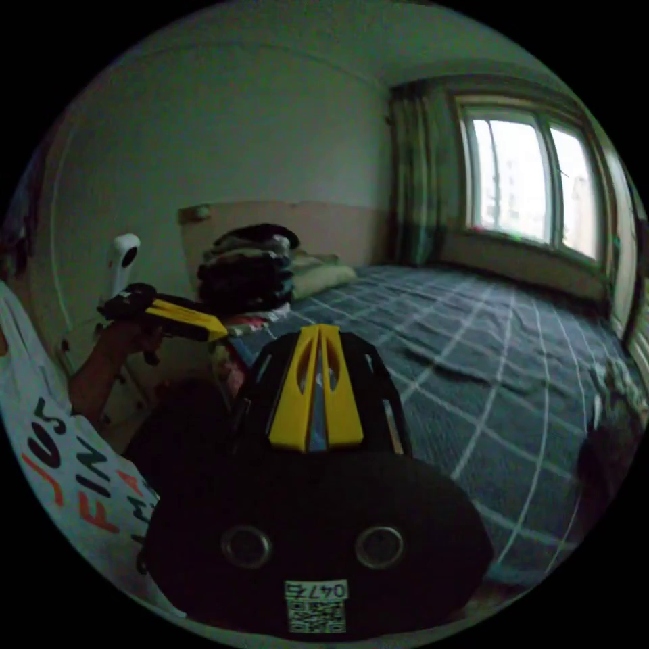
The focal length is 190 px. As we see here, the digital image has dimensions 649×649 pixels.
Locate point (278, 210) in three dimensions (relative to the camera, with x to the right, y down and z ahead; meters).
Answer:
(-0.384, -0.939, 1.315)

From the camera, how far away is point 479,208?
4.990 feet

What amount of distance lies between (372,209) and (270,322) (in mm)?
1790

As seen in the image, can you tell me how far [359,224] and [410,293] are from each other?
1122 mm

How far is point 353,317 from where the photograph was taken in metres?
0.866

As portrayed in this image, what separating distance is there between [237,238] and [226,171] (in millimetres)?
840

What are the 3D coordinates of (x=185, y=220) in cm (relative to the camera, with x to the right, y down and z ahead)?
(-96.9, -73.9, 96.1)

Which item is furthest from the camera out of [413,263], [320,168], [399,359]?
[413,263]

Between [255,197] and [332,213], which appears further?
[332,213]

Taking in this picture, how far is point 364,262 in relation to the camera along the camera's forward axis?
6.658ft

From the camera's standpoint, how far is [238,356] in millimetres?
633

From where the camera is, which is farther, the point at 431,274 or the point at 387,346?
the point at 431,274

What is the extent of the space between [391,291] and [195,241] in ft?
4.556

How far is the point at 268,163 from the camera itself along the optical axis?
1107 mm

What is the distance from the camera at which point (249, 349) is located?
2.164 feet

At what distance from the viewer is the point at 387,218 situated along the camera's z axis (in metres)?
2.007

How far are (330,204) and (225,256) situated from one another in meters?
1.263

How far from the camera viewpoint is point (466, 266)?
173.9 centimetres

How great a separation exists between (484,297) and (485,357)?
79.2cm

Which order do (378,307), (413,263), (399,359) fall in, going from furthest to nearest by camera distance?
1. (413,263)
2. (378,307)
3. (399,359)

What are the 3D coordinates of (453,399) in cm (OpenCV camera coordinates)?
(33.0, 18.5, 41.4)

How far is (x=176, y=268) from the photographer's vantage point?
3.446 ft

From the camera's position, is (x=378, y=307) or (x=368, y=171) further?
(x=368, y=171)
